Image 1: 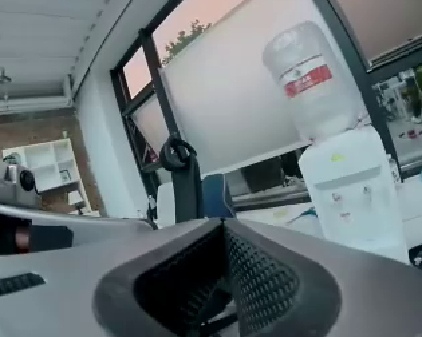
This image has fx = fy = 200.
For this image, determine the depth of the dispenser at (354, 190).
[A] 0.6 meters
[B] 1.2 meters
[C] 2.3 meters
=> [A]
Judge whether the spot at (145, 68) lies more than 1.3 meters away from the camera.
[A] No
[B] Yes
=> [B]
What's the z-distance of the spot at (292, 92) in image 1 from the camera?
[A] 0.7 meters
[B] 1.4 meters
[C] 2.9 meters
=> [A]
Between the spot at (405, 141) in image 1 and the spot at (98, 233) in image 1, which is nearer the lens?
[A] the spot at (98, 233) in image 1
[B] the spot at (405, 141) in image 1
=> [A]
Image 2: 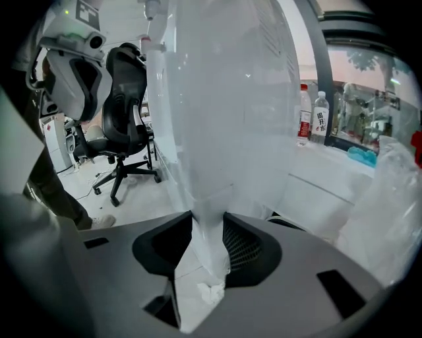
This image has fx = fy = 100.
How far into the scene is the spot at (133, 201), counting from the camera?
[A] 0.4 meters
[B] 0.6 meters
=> [B]
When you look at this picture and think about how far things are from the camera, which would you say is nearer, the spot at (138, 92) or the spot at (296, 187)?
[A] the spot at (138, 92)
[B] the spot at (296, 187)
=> [B]
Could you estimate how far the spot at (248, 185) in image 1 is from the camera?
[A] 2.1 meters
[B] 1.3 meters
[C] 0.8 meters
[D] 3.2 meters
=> [A]
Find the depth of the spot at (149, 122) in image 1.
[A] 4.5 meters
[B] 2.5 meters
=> [B]
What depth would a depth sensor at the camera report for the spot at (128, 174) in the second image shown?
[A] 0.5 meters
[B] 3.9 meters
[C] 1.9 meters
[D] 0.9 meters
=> [D]
